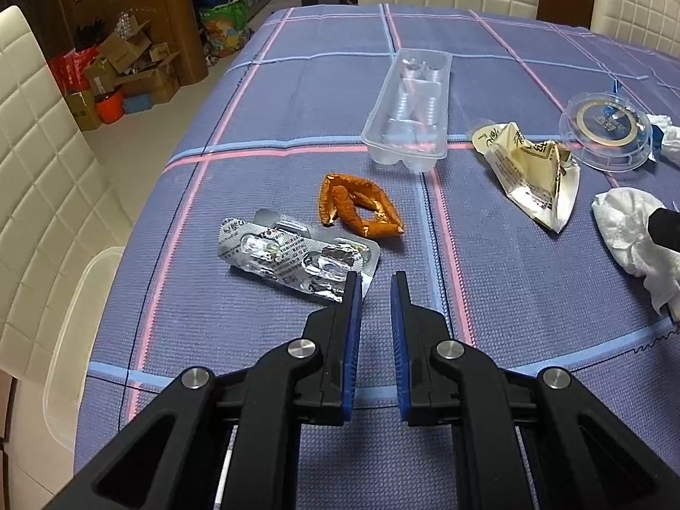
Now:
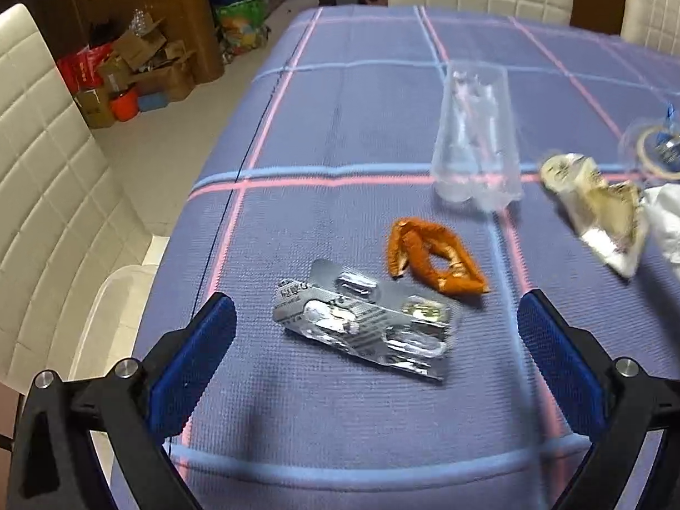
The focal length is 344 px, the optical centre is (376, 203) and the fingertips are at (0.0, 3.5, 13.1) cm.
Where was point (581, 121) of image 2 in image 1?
[525, 99]
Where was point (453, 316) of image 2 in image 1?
[372, 255]
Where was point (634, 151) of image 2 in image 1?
[575, 123]
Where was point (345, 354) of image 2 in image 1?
[277, 285]
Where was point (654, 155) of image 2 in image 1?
[594, 125]
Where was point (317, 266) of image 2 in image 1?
[260, 214]
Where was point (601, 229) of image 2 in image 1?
[527, 187]
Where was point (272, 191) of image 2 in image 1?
[232, 161]
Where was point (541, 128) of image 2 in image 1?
[484, 105]
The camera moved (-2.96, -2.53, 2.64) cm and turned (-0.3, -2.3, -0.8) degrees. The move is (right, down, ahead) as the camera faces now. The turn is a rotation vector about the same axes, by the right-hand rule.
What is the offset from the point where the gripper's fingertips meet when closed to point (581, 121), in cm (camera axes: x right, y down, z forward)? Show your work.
Match in image 1: (525, 99)
Lens distortion: too large to triangulate
Depth by eye ≈ 26.7 cm
Right of the camera ≈ 18.7 cm
Down from the camera ≈ -7.5 cm
From the fingertips = (right, down, depth) - fingertips = (18.7, -7.5, 26.7) - (0.0, 3.5, 13.1) = (18.7, -11.0, 13.6) cm
Between the fingers? no
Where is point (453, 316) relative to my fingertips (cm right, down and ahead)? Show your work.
Match in image 1: (372, 255)
Lens distortion: small
Without the rotation = (372, 255) rotated by (0.3, 2.3, 0.8) degrees = (385, 253)
Shift in x = 385 - 453 = -68 px
Pixels from centre = 385 - 376 = 9 px
Depth = (focal length · move right - pixels from centre · move ahead) / shift = (344 · (-2.96) - 9 · 2.64) / (-68) = (-1018.24 - 23.76) / (-68) = -1042 / (-68) = 15.3 cm
Right of the camera ≈ 3.6 cm
Down from the camera ≈ 5.3 cm
From the fingertips = (right, down, depth) - fingertips = (3.6, 5.3, 15.3) - (0.0, 3.5, 13.1) = (3.6, 1.8, 2.2) cm
Between the fingers? no
